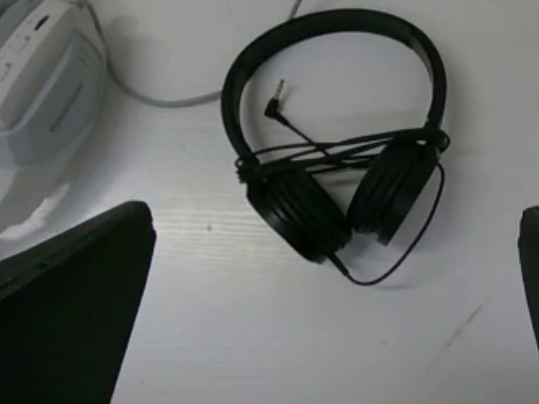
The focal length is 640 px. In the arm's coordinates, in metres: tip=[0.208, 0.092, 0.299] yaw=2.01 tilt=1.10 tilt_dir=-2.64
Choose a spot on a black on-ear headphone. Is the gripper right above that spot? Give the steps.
Black on-ear headphone: at (399, 162)
Spot straight below the gripper: (401, 262)
Offset right in the image: about 0.003 m
Offset up in the image: about 0.056 m
Image right, in the arm's axes = (cos(yaw), sin(yaw)) = (cos(2.01), sin(2.01)) = (-0.425, 0.905)
Image up, in the arm's axes = (-sin(yaw), cos(yaw)) = (-0.905, -0.425)
Move = offset right * image right + offset up * image up = 0.003 * (-0.425, 0.905) + 0.056 * (-0.905, -0.425) = (-0.052, -0.021) m
Goal = tip + move = (0.208, 0.092) + (-0.052, -0.021) = (0.156, 0.071) m
Distance to move = sqrt((-0.052)^2 + (-0.021)^2) = 0.056 m
Lined up (within 0.02 m)? 0.056 >= 0.02, so no
